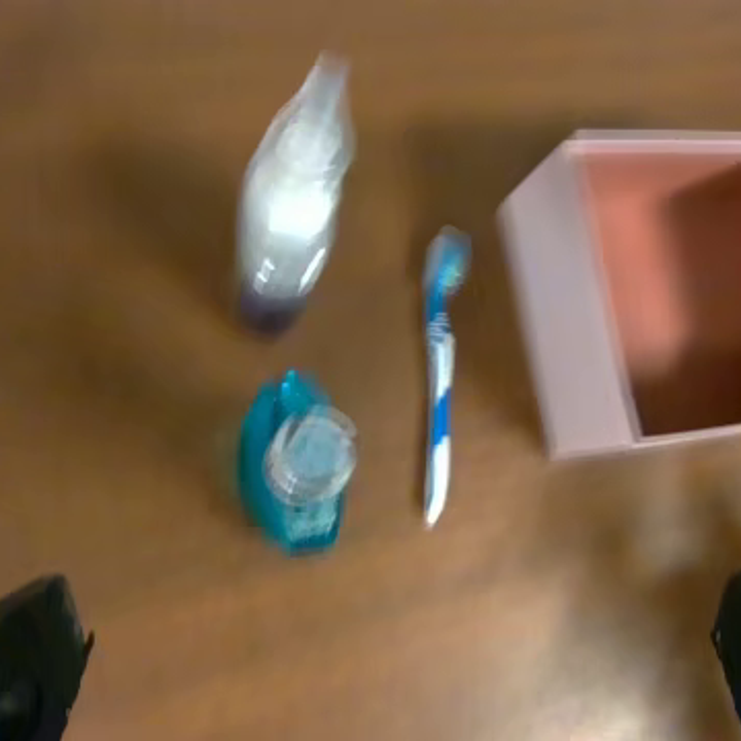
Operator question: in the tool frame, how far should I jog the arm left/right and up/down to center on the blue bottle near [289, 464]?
Move 0.043 meters to the left and 0.066 meters down.
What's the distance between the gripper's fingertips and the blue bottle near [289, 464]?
About 0.156 meters straight-line.
